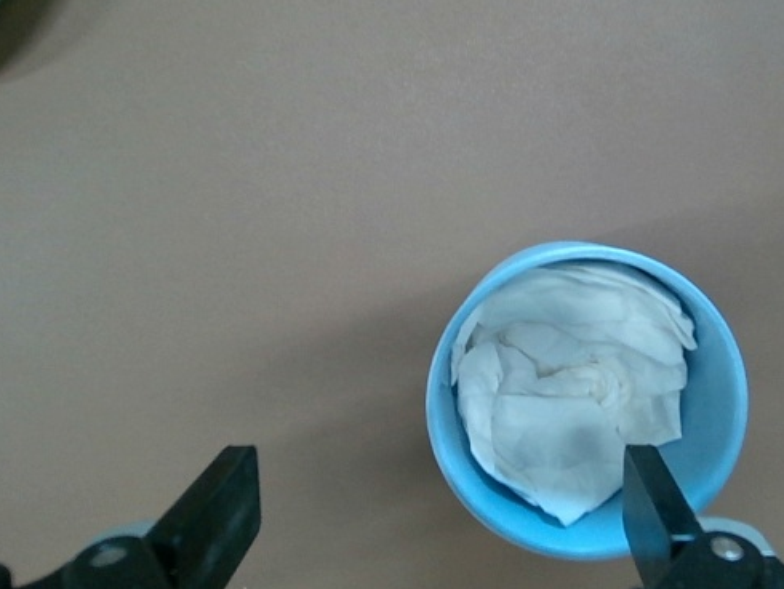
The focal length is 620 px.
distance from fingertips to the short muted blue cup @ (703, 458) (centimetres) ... 7.0
